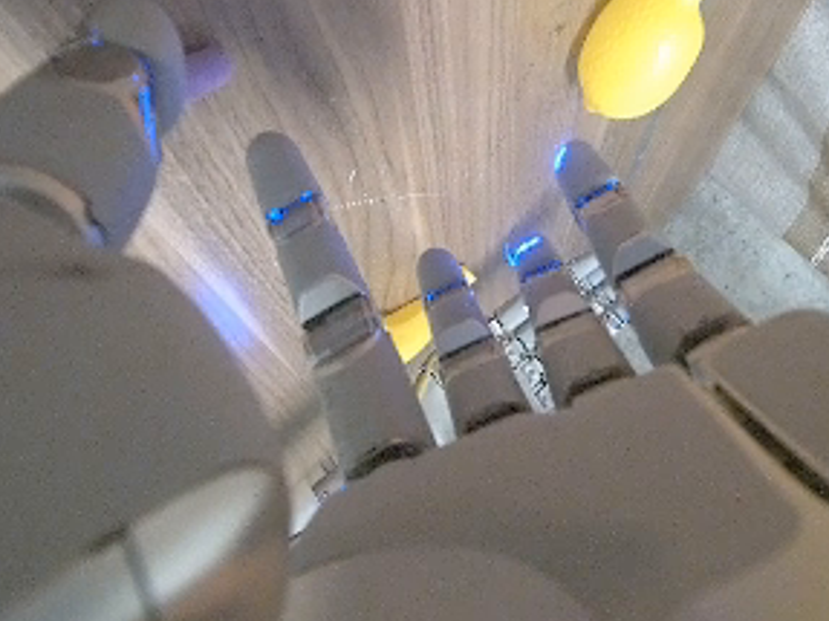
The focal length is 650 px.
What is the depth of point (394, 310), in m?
0.446
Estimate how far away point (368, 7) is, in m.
0.222
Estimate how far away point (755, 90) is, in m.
0.761
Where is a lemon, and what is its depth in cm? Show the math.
Location: (642, 50)
Endpoints: (597, 15), (690, 62)
Span in pixels = √((690 − 597)² + (62 − 15)²) = 104 px
Real span ≈ 5.2 cm
Distance = focal length × real span ÷ span in pixels = 650 × 5.2 ÷ 104 = 32.5 cm
